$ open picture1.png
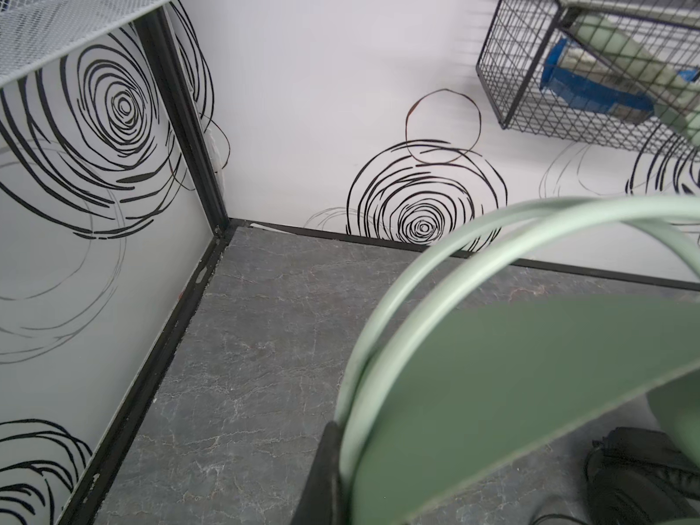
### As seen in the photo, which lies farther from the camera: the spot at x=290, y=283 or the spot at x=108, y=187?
The spot at x=290, y=283

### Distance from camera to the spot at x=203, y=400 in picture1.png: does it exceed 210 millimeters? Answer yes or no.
Yes

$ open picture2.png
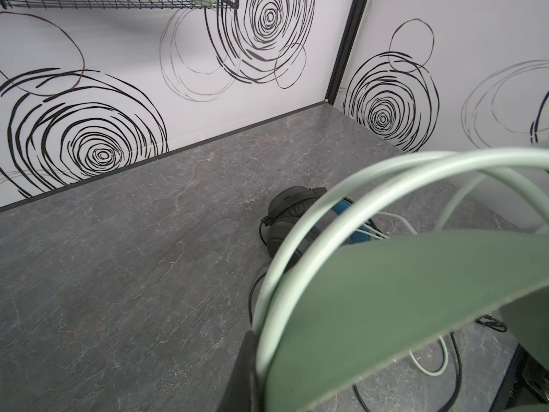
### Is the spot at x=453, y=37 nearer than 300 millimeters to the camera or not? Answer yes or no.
No

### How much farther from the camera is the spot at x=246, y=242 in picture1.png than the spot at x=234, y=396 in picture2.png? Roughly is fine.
511 millimeters

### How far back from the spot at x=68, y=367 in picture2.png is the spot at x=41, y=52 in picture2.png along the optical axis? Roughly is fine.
80 millimeters

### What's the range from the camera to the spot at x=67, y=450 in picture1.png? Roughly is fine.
348 millimeters

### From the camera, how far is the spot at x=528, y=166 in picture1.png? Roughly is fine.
506 millimeters

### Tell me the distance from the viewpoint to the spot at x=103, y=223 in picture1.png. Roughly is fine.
368 millimeters

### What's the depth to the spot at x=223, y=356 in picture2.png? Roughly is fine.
321 millimeters

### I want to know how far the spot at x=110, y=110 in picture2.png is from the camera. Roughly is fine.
476 millimeters

